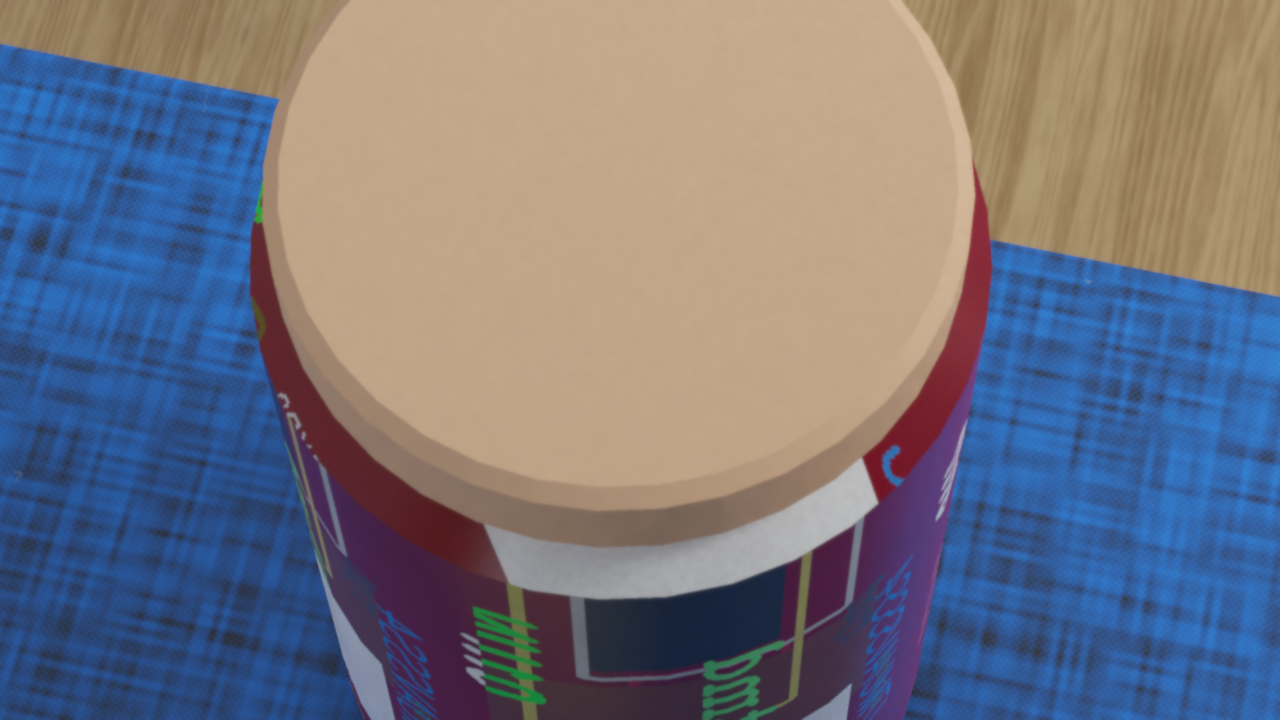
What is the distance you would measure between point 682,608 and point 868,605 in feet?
0.13

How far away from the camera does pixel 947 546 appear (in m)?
0.52

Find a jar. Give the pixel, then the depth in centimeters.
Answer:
(623,350), 36.9 centimeters

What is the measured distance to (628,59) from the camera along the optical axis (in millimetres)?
385

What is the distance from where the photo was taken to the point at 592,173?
37.9 centimetres

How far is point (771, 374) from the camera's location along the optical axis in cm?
36.8

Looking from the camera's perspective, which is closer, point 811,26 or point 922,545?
point 811,26

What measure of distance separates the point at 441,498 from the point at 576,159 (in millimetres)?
42

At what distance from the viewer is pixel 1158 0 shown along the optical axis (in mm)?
1491

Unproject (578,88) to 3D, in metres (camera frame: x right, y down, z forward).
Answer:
(-0.007, -0.031, 0.383)

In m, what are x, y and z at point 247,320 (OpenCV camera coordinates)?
(-0.064, -0.006, 0.540)

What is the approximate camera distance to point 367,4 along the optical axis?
1.274 ft

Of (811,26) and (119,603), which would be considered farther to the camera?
(119,603)

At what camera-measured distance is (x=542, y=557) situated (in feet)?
1.24

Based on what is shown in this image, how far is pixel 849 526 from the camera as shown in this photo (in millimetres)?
382

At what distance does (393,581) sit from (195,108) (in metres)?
0.18

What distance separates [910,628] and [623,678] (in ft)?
0.21
